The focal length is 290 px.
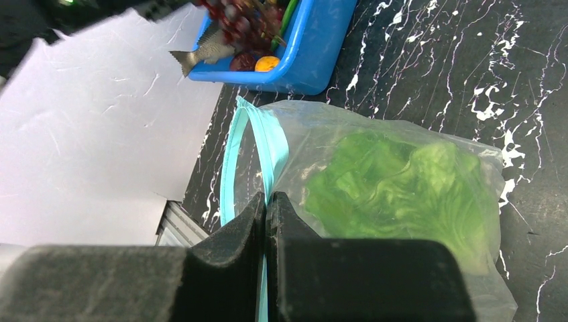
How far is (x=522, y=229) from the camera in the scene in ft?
0.898

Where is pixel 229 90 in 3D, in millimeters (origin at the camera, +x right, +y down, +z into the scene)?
(-131, -171, 703)

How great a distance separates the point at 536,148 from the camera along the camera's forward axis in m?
0.282

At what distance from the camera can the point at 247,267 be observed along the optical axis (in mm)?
76

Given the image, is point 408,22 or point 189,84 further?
point 189,84

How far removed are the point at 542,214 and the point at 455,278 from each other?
1.066 feet

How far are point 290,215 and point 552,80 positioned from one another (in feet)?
1.100

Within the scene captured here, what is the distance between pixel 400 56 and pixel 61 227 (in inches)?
28.79

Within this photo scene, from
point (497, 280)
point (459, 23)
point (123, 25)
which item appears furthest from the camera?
point (123, 25)

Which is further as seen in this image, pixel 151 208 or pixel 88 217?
pixel 151 208

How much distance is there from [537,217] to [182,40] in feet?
2.322

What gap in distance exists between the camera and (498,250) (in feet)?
0.920

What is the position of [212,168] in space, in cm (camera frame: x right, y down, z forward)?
(-16.5, 1.6, 66.8)

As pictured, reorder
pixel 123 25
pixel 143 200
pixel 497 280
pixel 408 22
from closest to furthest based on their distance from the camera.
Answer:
1. pixel 497 280
2. pixel 408 22
3. pixel 123 25
4. pixel 143 200

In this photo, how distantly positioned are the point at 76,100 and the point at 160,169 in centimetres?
23.0

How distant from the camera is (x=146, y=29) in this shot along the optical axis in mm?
622

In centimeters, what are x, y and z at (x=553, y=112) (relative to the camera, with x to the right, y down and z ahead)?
(26.2, -4.7, 28.0)

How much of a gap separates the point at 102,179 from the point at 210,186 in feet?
0.791

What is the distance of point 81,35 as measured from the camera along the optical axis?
55.4 cm

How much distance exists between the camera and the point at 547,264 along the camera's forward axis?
0.841 feet

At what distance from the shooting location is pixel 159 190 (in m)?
0.734

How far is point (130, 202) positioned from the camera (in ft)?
2.279

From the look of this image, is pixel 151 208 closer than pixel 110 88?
No
